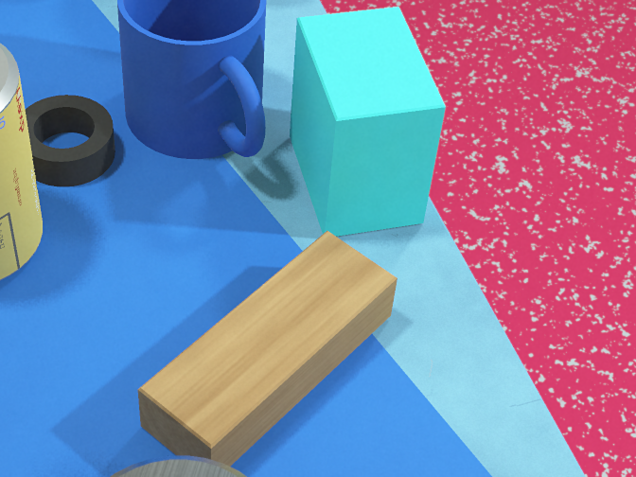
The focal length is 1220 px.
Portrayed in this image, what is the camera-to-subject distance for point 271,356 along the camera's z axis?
1.798 ft

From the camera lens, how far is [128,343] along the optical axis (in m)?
0.586

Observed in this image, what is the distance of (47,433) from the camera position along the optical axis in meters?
0.551

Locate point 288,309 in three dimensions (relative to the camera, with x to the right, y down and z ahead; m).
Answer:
(-0.014, 0.033, 0.566)

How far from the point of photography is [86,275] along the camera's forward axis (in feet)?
2.008

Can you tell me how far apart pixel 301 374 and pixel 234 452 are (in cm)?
4.6

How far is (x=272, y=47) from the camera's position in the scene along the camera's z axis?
2.424ft

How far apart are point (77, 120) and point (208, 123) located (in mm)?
76

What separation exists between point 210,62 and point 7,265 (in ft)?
0.469

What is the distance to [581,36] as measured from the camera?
6.267 feet

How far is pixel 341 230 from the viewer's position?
63.8 centimetres

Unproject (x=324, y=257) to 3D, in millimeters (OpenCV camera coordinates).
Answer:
(3, 9, 588)

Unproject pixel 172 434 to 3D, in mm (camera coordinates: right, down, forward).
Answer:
(-64, 86, 535)

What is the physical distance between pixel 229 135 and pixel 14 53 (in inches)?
6.16

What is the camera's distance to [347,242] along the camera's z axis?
63.9cm

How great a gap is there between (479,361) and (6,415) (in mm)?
224

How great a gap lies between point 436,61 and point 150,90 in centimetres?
125.0

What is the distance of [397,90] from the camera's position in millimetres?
592
